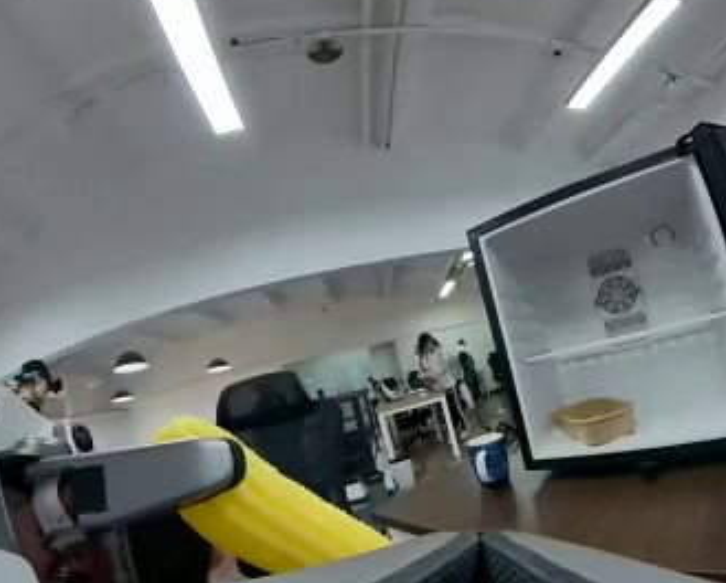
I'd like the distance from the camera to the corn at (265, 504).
approximately 0.15 m
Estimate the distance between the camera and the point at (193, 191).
approximately 3.34 m
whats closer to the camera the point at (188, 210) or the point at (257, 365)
the point at (188, 210)
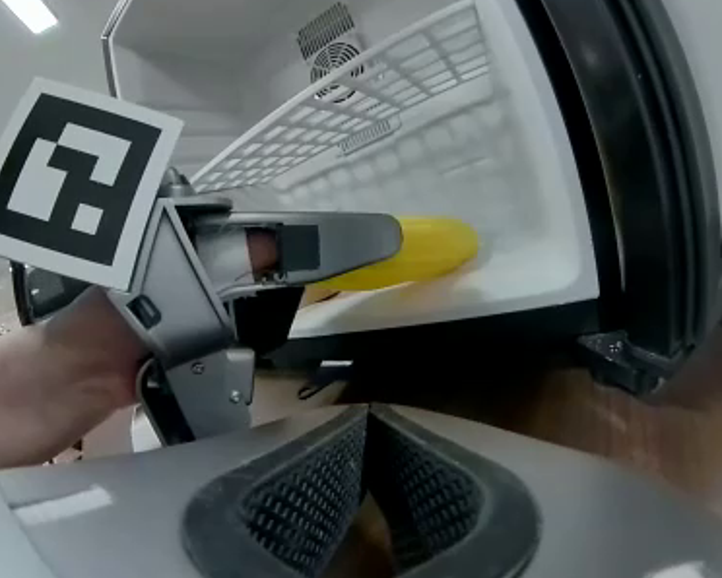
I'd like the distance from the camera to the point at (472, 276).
approximately 0.19 m
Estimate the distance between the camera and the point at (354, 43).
approximately 0.31 m
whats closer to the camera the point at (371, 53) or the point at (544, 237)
the point at (371, 53)
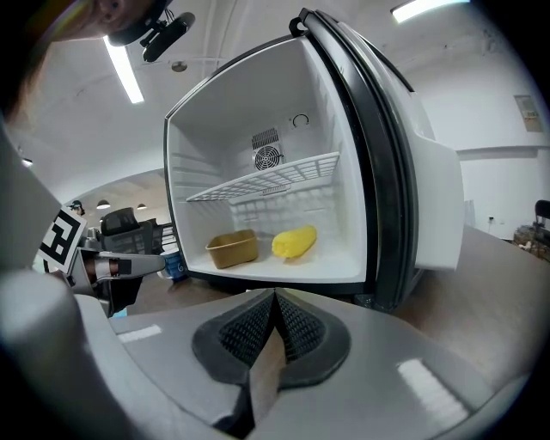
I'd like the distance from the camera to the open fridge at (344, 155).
approximately 0.15 m
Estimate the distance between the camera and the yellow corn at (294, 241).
approximately 0.23 m
